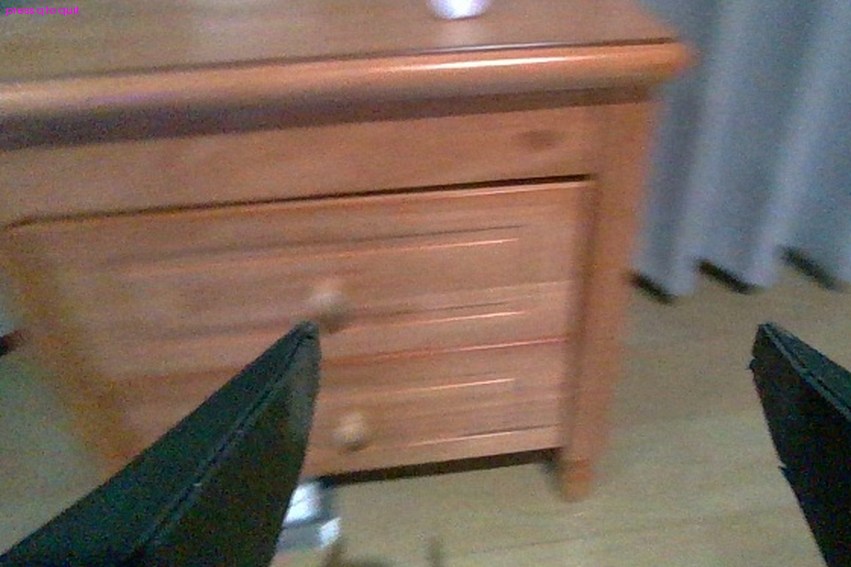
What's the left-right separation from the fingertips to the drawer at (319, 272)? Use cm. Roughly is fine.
Left by 13 centimetres
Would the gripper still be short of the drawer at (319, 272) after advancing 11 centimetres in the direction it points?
Yes
